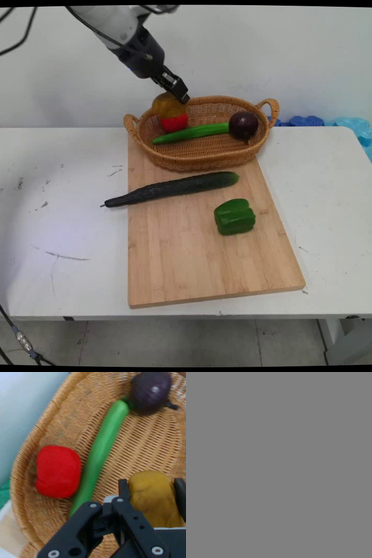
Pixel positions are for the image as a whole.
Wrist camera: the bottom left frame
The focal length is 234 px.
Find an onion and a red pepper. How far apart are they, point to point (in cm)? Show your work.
Onion: at (151, 390), depth: about 36.8 cm
Red pepper: at (58, 472), depth: about 32.4 cm
Gap in the image plane: about 18.5 cm
Depth gap = 36.8 - 32.4 = 4.4 cm
Total distance = sqrt(gap in the image plane^2 + depth gap^2) = sqrt(18.5^2 + 4.4^2) = 19.0 cm
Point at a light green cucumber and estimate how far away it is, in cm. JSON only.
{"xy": [101, 449], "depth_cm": 37.9}
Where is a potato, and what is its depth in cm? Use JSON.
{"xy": [155, 498], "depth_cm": 17.2}
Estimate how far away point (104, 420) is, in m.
0.40
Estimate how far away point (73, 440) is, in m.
0.40
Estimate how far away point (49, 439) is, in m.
0.38
